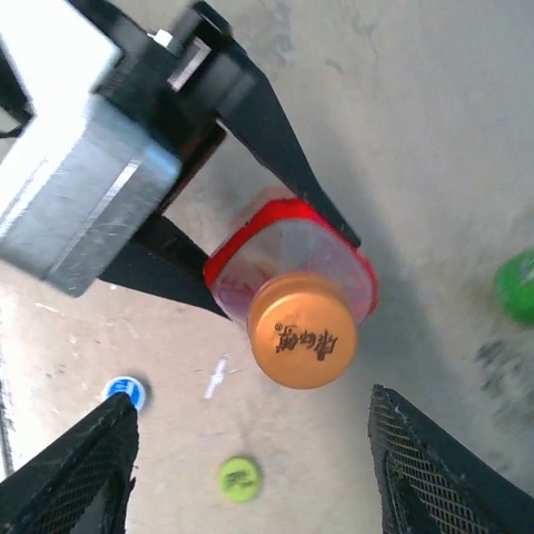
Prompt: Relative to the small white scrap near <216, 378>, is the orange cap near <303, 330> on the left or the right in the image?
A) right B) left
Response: A

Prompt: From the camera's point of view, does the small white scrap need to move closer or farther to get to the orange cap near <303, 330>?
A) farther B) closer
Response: B

